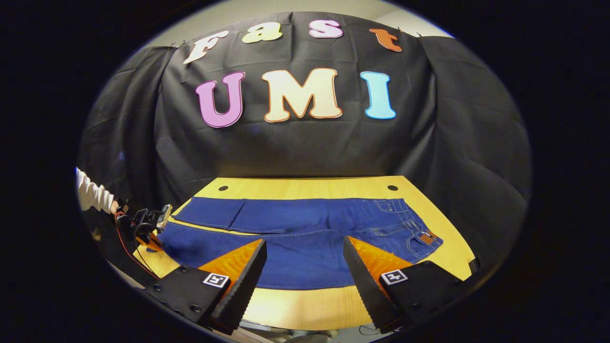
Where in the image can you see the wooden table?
[305,309]

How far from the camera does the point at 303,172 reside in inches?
29.78

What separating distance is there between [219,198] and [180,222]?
23.7cm

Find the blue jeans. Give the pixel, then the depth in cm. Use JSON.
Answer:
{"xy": [305, 224], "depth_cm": 47.1}

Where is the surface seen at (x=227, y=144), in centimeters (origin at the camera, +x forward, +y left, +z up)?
(66.4, 38.3, 17.1)

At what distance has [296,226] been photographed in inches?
18.25

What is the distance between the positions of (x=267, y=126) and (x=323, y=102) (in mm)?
276

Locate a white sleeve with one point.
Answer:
(93, 195)

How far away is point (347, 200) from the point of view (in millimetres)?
582

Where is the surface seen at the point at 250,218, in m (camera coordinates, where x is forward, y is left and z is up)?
(0.499, 0.195, -0.174)

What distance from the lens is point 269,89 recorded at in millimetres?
554

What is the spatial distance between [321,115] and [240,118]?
1.205ft

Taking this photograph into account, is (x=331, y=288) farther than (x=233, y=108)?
No

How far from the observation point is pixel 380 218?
1.509ft

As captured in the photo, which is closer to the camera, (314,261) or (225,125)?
(314,261)

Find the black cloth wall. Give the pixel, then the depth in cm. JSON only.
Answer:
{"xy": [305, 148], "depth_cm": 69.6}

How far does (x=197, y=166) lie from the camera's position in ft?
2.282

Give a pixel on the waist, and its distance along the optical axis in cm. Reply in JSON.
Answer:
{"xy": [419, 233], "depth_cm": 34.7}

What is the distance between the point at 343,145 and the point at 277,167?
0.343 metres

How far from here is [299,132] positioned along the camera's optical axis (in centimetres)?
65.8

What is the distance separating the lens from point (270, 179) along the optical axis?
2.611ft
